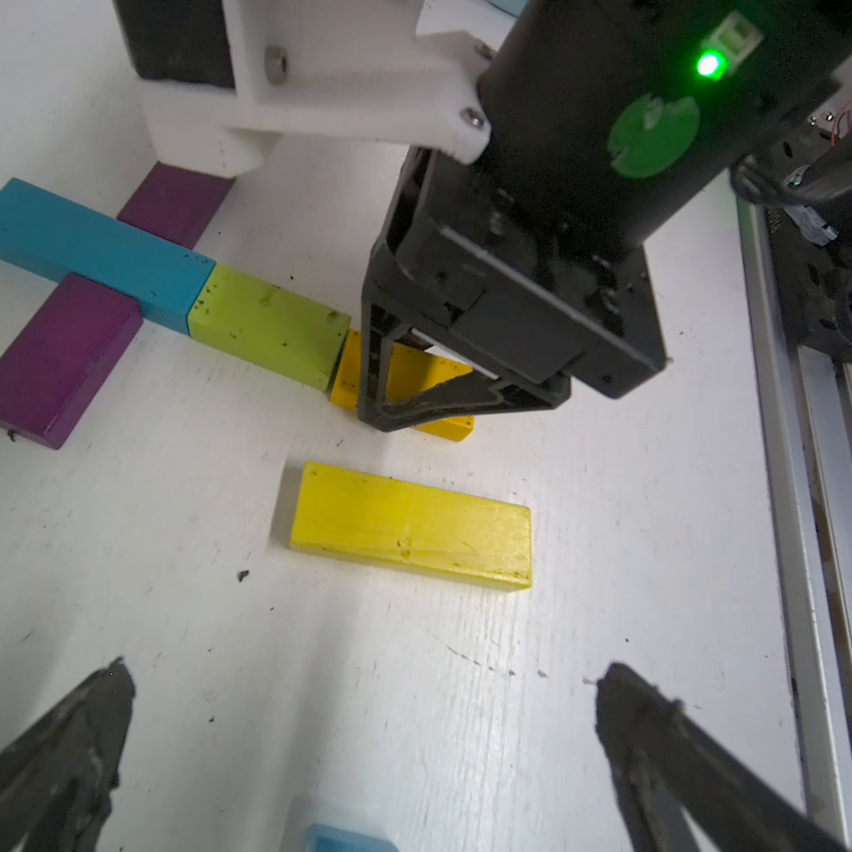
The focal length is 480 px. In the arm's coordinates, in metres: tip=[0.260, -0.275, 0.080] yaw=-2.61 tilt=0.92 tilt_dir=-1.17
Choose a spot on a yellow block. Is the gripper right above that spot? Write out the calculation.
Yellow block: pixel (412, 527)
Spot straight below the gripper: (324, 676)
Offset right in the picture ≈ 0.029 m
Offset up in the picture ≈ 0.046 m
Picture right, in the arm's axes = (cos(yaw), sin(yaw)) = (cos(-2.61), sin(-2.61)) = (-0.862, -0.507)
Picture up, in the arm's axes = (-sin(yaw), cos(yaw)) = (0.507, -0.862)
Move = offset right × picture right + offset up × picture up = 0.029 × (-0.862, -0.507) + 0.046 × (0.507, -0.862) = (-0.002, -0.054) m
Goal = tip + move = (0.260, -0.275) + (-0.002, -0.054) = (0.258, -0.329) m
Length of the move = √((-0.002)² + (-0.054)²) = 0.054 m
Lined up (within 0.02 m)? 0.054 ≥ 0.02, so no
